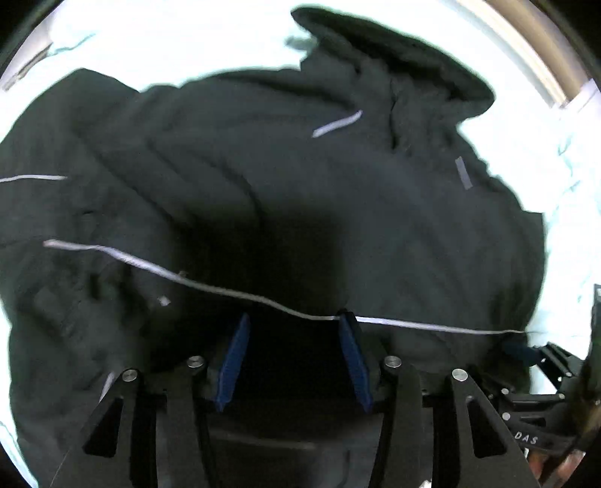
1. Estimate the distance that separates the point at column 352, row 156 and the black jacket at pixel column 301, row 195. Use millimeters. Digits only.
50
2. Camera distance of the black jacket at pixel column 301, row 195 in millimeters? Digits only.
135
3. What distance separates the point at column 490, row 254 from the camera in millimeters? Digits only.
158
4. how far is it the point at column 245, row 164 to the point at column 380, row 127
Use millimeters. Digits only.
120
5. I'm checking: the point at column 352, row 156 further than 90 millimeters from the camera? (Y/N)
Y
6. please estimate depth for the point at column 167, row 92
Use millimeters. Digits only.
138
